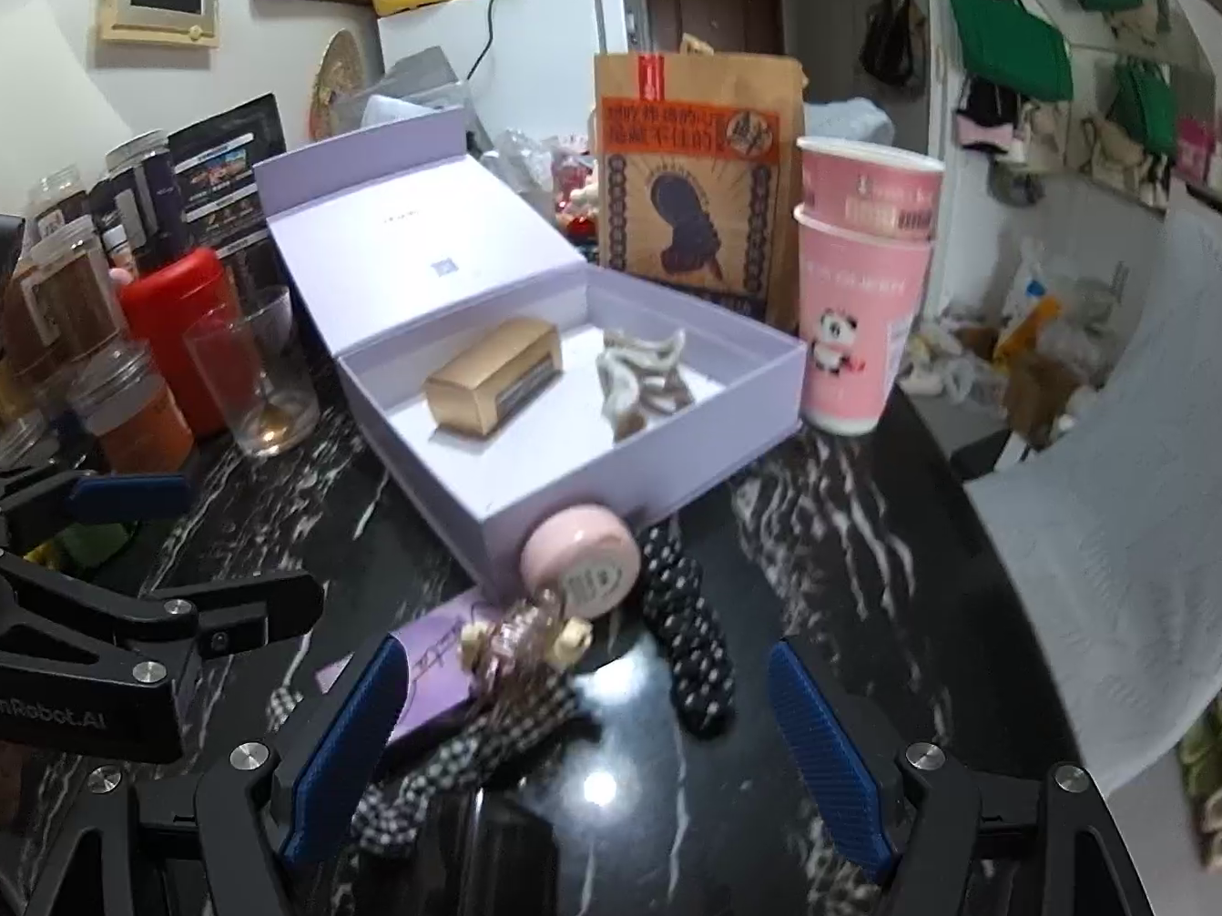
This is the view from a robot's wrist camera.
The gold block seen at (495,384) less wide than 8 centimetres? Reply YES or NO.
YES
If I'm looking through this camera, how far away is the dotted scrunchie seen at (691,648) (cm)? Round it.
20 centimetres
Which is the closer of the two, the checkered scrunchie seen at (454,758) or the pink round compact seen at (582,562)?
the checkered scrunchie
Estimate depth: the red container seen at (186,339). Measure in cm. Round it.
31 centimetres
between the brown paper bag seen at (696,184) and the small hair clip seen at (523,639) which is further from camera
the brown paper bag
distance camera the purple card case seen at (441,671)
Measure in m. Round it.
0.21 metres
